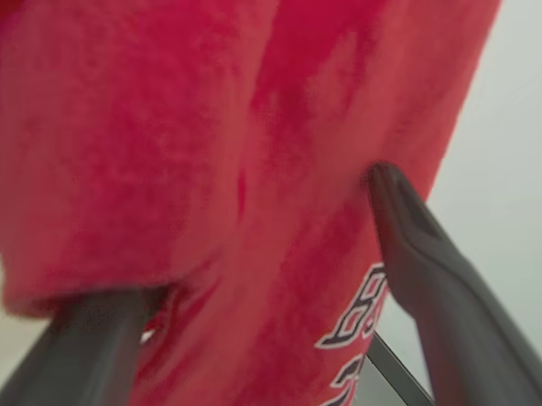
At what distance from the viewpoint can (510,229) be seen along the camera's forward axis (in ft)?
1.715

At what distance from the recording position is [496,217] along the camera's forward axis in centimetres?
53.0

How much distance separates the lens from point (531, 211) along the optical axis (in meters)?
0.503

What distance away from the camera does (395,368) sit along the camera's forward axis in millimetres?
685

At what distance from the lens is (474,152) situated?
53.1 cm

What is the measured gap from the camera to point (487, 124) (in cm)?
51.4

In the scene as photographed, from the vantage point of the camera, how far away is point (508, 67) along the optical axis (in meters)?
0.486

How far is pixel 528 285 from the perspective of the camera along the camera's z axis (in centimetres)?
52.2
